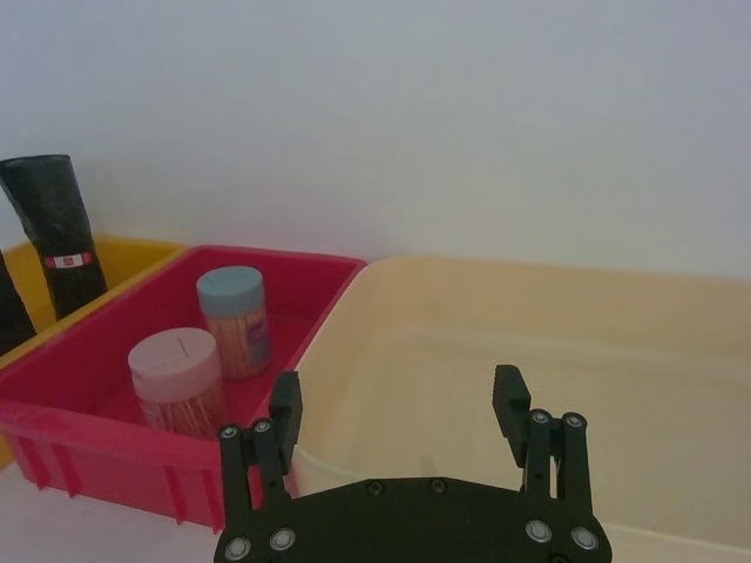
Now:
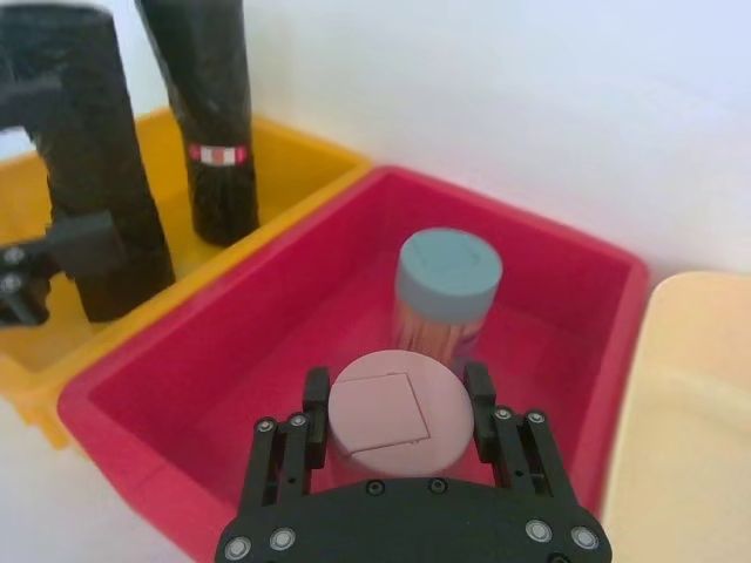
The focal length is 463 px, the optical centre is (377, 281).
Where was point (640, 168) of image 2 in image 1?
[345, 209]
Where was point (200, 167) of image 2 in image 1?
[55, 272]
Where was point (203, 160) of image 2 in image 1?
[57, 266]
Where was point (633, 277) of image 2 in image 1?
[354, 270]
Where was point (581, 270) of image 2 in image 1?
[333, 278]
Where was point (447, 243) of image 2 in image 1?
[228, 272]
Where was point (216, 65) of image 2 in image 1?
[56, 199]
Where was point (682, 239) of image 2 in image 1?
[384, 244]
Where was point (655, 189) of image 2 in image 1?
[358, 219]
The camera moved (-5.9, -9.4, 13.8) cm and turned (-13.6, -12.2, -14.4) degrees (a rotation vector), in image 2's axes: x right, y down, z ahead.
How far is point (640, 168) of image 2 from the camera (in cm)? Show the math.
In image 1: (345, 209)
Lens distortion: small
Corrected for the turn = (345, 209) rotated by (13.6, 12.2, 14.4) degrees = (480, 95)
Shift in x = 480 - 640 = -160 px
Pixels from centre = 480 - 377 = 103 px
Depth = (focal length × move right - pixels from centre × move ahead) / shift = (463 × (-5.9) - 103 × 13.8) / (-160) = (-2731.7 - 1421.4) / (-160) = -4153.1 / (-160) = 26.0 cm
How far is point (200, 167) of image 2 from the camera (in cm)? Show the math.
In image 1: (55, 272)
Lens distortion: small
Corrected for the turn = (55, 272) rotated by (13.6, 12.2, 14.4) degrees = (196, 103)
Shift in y = 103 - 167 = -64 px
Pixels from centre = 103 - 281 = -178 px
Depth = (focal length × move down - pixels from centre × move ahead) / shift = (463 × (-9.4) - (-178) × 13.8) / (-64) = (-4352.2 - (-2456.4)) / (-64) = -1895.8 / (-64) = 29.6 cm
